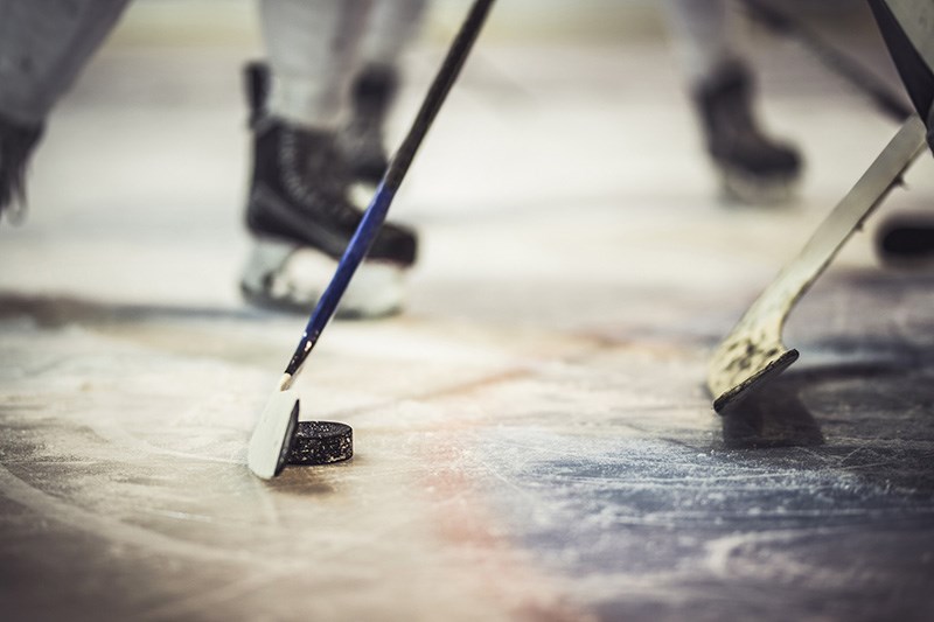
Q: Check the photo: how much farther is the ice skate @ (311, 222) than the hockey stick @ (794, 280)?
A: Something like 0.48m.
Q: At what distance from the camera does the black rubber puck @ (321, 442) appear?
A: The black rubber puck @ (321, 442) sits about 2.13m away.
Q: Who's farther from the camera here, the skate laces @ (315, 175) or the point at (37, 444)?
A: My answer is the skate laces @ (315, 175).
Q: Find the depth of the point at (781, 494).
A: Close to 2.03m.
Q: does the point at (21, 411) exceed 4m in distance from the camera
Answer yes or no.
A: no
